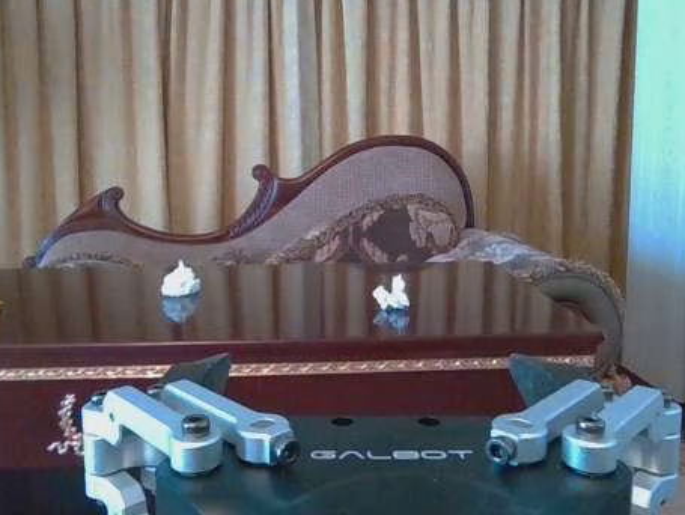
[request] How far is pixel (113, 0) to pixel (554, 297)? (Unit: meters)
[reply] distance from pixel (113, 0) to pixel (554, 297) is roughly 2.31 m
[request] Of pixel (554, 297) and pixel (380, 100), which sits deeper in the scene?
[reply] For pixel (554, 297) versus pixel (380, 100), the deeper object is pixel (380, 100).
[request] Determine the distance from pixel (380, 100) to pixel (655, 300). (Unit: meters)
[reply] Straight-line distance, pixel (380, 100) to pixel (655, 300): 1.47 m.
